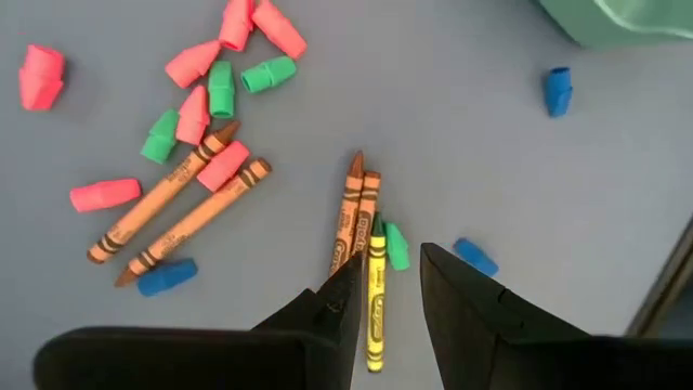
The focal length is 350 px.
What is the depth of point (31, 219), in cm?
16.1
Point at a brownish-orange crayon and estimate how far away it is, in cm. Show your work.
Position in the image: (128, 225)
Opposite edges: (92, 261), (235, 121)
Span in the image = sqrt((235 - 92)^2 + (261 - 121)^2) = 200 px
Actual span: about 9.4 cm
Depth = focal length * actual span / span in the image = 350 * 9.4 / 200 = 16.4 cm
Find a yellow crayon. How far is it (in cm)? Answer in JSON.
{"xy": [376, 250], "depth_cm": 17.9}
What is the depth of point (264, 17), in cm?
14.6
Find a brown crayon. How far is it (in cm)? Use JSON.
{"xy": [354, 178], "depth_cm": 17.1}
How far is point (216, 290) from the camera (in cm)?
18.4
